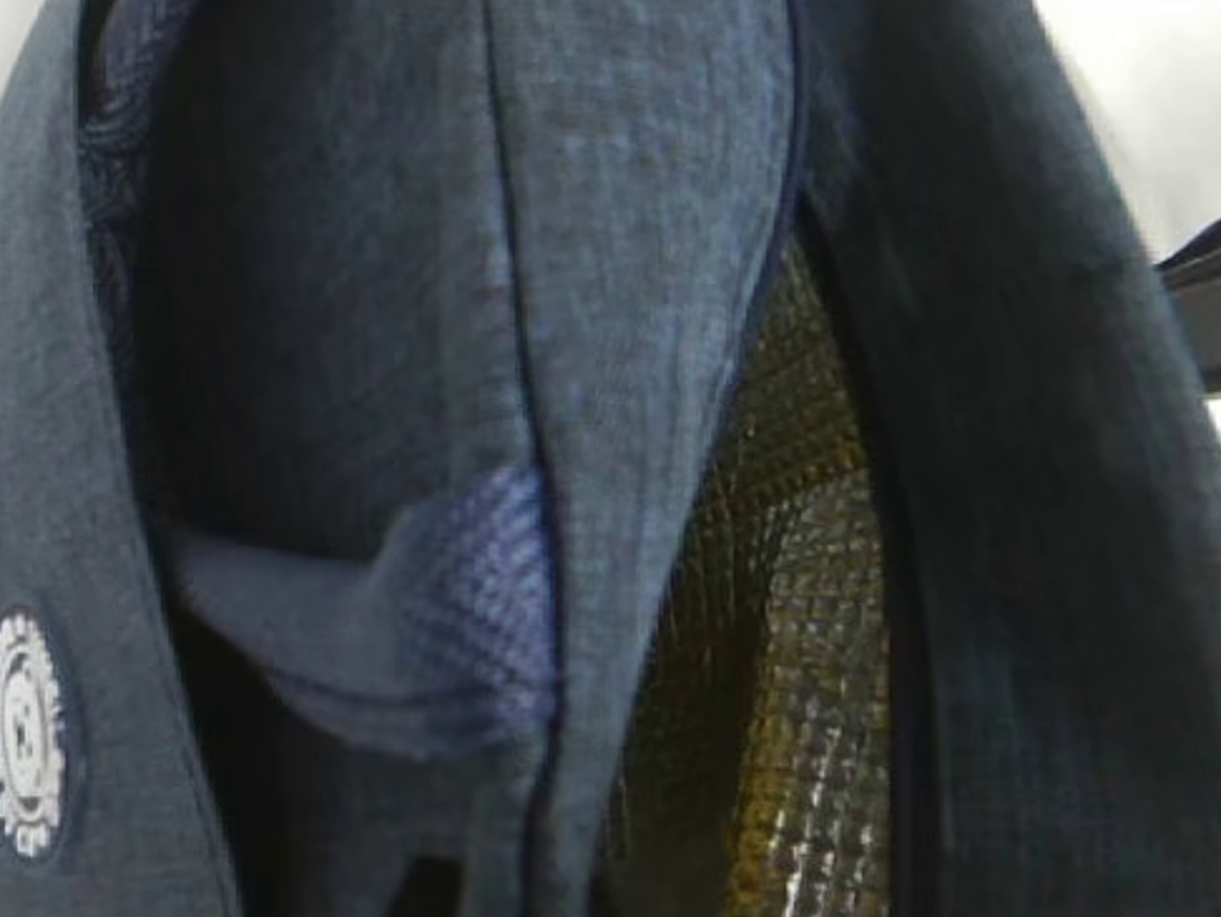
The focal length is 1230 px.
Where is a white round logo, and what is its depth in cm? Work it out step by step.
Pixel: (26, 732)
Edge pixels: (23, 611), (23, 855)
Apparent size = 855 - 611 = 244 px
True size: about 3.6 cm
Depth = focal length * true size / apparent size = 1230 * 3.6 / 244 = 18.1 cm
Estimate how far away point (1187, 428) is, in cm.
12.9
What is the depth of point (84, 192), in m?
0.172
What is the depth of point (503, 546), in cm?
9.8
